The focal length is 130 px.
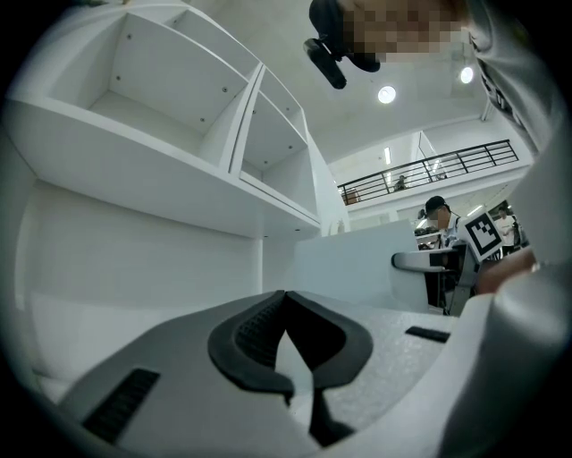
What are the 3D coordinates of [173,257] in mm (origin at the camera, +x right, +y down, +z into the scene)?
(-277, 74, 275)

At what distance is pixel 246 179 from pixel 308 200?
0.828 feet

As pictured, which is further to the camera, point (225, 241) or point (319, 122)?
point (319, 122)

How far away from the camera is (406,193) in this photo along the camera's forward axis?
2.598 m

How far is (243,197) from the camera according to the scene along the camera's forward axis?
20.0cm

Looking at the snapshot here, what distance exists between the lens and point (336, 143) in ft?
10.636

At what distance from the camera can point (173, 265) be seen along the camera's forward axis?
271mm

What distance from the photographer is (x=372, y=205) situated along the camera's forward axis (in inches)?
123.83

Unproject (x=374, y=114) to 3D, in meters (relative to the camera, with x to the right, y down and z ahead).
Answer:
(2.100, -2.654, 2.277)

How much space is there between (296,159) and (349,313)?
51.1cm

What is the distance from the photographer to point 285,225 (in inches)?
13.51

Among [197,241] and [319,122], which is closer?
[197,241]

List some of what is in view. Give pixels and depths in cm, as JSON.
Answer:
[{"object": "board", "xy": [365, 259], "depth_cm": 22.3}]

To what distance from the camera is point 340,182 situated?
432.8 cm

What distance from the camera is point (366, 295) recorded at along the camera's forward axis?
0.200m

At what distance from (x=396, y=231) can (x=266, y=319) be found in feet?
0.807

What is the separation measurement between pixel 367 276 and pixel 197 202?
0.327 m

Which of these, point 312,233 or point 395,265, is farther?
point 312,233
